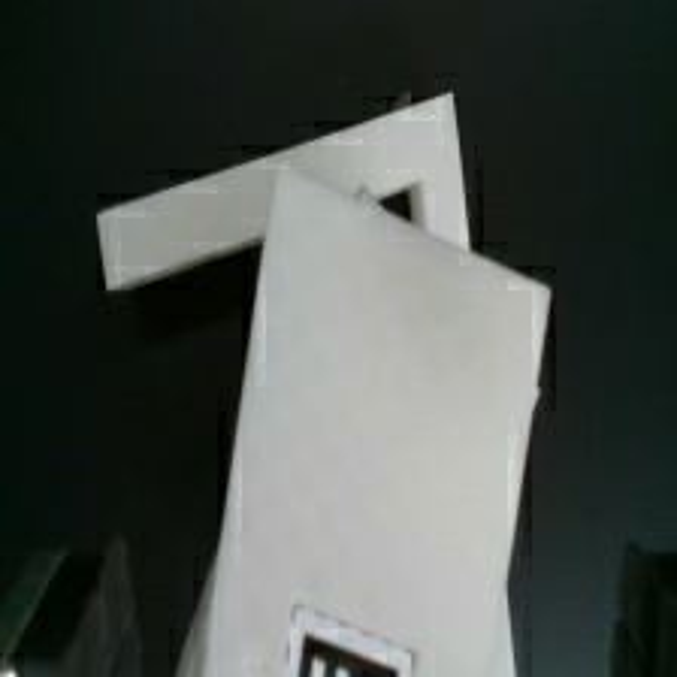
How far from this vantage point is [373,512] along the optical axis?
93 millimetres

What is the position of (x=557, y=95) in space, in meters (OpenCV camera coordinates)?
(0.118, -0.074, 0.264)

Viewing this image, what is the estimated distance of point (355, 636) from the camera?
9.3 centimetres

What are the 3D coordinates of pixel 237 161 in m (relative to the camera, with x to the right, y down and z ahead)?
(-0.056, -0.051, 0.251)

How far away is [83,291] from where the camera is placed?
0.812ft

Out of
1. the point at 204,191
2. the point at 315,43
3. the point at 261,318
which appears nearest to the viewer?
the point at 261,318

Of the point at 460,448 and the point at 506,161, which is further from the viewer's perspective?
the point at 506,161

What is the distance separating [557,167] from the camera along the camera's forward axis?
265mm

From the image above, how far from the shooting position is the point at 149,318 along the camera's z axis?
25.0cm

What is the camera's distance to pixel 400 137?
0.222 metres

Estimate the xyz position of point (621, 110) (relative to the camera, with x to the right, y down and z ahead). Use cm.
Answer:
(15.5, -7.0, 26.7)

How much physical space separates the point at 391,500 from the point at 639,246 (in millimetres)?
241

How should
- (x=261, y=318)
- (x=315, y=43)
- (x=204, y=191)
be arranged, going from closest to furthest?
(x=261, y=318) → (x=204, y=191) → (x=315, y=43)

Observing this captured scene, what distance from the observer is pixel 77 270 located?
247 mm

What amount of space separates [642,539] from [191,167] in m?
0.276

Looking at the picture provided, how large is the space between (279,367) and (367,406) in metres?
0.017

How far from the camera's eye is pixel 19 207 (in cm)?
24.4

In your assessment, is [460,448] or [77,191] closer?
[460,448]

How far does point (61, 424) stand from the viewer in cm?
24.8

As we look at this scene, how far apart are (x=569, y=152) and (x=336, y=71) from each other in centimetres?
13.1

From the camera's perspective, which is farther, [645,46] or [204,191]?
[645,46]

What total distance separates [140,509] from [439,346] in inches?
8.26

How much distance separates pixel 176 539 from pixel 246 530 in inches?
7.13
